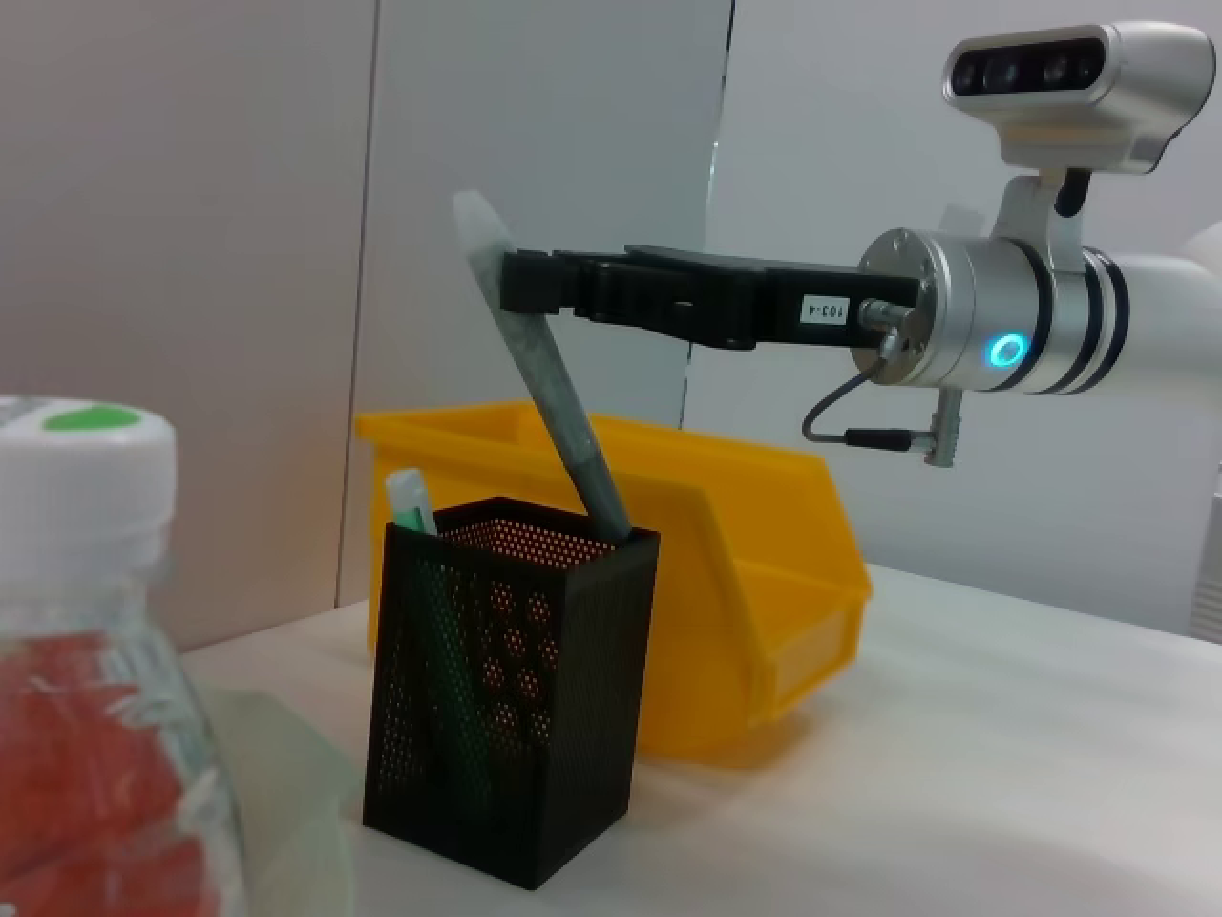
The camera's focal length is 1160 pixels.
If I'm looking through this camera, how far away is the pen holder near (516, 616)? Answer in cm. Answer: 37.4 centimeters
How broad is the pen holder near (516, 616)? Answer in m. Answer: 0.096 meters
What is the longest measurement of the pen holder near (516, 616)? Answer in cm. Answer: 13.5 centimeters
